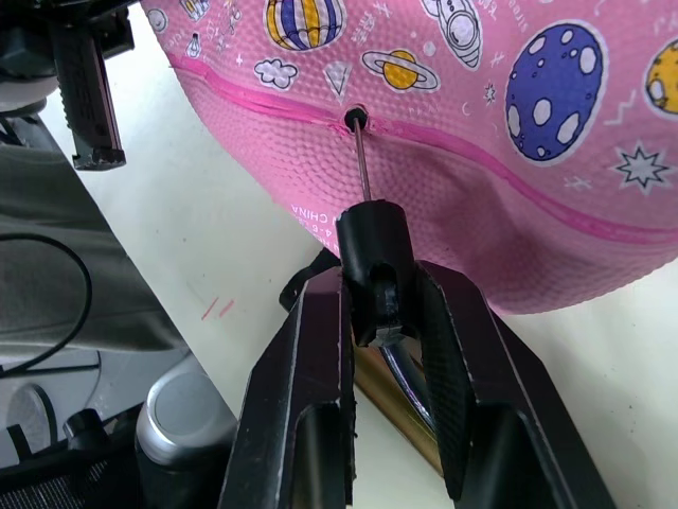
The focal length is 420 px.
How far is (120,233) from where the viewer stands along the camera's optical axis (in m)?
0.325

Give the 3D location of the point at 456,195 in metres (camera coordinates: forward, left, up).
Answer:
(0.118, -0.033, 0.016)

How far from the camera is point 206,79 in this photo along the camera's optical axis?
5.14 inches

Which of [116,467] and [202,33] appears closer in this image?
[202,33]

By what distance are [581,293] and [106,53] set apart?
0.547 feet

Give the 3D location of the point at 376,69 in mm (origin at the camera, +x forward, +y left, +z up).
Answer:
(113, -10, 50)

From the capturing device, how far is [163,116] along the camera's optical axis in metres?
0.299

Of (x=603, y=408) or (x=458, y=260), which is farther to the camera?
(x=603, y=408)

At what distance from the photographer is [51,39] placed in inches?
5.05

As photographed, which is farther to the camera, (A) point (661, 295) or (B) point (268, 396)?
(A) point (661, 295)

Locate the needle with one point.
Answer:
(362, 159)

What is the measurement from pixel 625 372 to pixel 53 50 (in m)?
0.230

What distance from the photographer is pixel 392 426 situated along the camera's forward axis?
8.01 inches

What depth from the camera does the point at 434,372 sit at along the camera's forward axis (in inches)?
2.95

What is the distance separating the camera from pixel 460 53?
110 millimetres

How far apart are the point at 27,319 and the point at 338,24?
56.8cm

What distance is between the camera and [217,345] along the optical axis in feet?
0.877

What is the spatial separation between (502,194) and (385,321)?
49 millimetres
